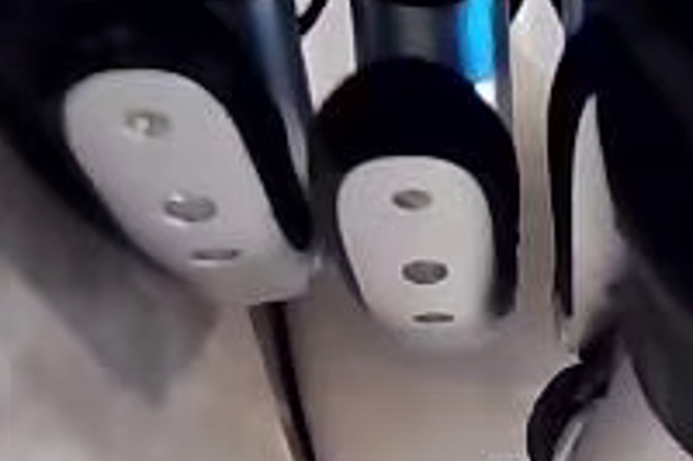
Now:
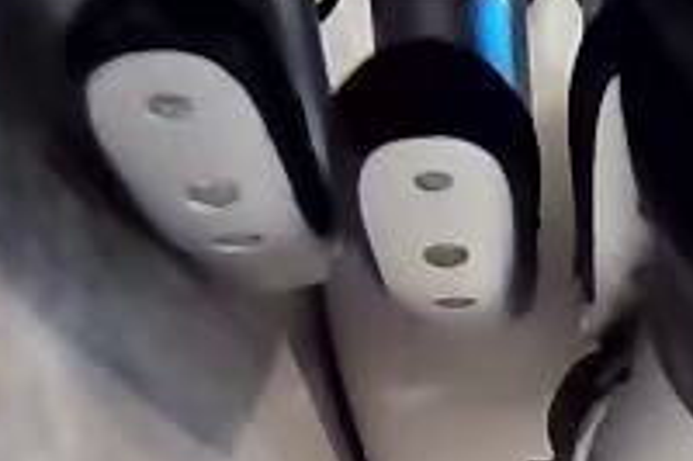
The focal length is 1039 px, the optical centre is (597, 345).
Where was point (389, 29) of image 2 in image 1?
on the gripper
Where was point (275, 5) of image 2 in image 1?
on the gripper
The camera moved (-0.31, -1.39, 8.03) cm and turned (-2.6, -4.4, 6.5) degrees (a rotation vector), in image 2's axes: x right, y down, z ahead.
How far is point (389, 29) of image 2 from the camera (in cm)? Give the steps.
Same point in image 1: it moves with the camera, so can't triangulate
Depth ≈ 10.4 cm
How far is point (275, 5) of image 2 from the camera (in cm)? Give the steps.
Same point in image 1: it moves with the camera, so can't triangulate
Depth ≈ 9.1 cm
